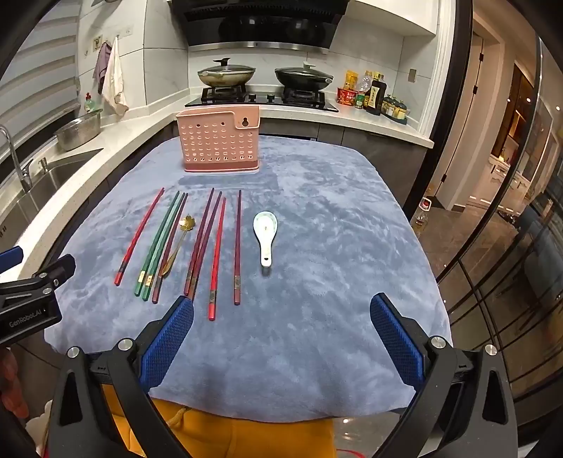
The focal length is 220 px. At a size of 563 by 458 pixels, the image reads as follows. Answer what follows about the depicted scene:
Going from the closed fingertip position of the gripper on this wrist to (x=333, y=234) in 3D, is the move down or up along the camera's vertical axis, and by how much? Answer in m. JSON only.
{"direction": "up", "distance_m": 0.040}

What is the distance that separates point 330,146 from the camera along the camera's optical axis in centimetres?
66.2

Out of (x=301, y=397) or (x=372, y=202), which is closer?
(x=301, y=397)

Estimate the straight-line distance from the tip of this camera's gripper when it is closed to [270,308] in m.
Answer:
0.14

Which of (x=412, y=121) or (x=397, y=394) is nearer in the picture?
(x=397, y=394)

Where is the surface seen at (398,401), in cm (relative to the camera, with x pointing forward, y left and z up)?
(16.6, -13.0, -18.5)

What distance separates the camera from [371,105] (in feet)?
3.46

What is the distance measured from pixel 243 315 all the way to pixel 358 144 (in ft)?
3.21

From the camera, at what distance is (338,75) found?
1.14m

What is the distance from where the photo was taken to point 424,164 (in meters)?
1.01

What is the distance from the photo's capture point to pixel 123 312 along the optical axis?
220 millimetres

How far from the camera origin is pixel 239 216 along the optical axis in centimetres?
36.5

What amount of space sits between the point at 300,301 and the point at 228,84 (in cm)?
112.6

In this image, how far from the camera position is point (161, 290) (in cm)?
25.6

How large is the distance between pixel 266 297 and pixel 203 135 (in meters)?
0.37

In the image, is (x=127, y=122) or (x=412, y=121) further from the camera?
(x=412, y=121)

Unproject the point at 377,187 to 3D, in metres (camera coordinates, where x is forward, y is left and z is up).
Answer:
(0.477, -0.226, 0.116)

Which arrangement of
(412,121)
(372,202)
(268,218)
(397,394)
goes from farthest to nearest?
1. (412,121)
2. (372,202)
3. (268,218)
4. (397,394)

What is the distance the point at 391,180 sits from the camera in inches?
43.05

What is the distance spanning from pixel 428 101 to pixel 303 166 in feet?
3.28

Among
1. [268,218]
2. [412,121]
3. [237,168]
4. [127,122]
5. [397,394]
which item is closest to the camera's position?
[397,394]

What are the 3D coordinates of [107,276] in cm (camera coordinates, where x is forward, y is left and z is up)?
(25.4, 27.3, -6.2)

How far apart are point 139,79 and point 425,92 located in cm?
148.9

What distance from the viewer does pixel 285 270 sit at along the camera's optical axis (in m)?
0.29

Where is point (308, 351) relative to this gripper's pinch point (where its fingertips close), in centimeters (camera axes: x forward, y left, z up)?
(8.7, -2.7, -9.1)

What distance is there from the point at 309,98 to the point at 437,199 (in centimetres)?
203.6

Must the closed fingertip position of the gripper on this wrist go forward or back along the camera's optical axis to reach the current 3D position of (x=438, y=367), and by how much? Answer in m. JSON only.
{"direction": "back", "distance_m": 0.079}
